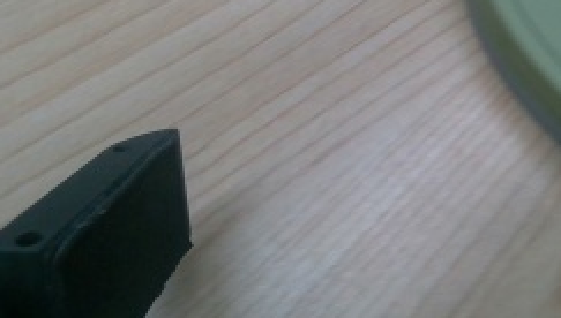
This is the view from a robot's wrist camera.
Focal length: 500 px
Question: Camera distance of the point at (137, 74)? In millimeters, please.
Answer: ~130 mm

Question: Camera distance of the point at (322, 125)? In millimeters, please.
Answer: ~118 mm

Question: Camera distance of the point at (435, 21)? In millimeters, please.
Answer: ~128 mm

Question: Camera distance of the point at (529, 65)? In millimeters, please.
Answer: ~106 mm

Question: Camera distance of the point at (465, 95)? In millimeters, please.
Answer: ~117 mm

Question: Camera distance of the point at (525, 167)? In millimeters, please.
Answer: ~107 mm

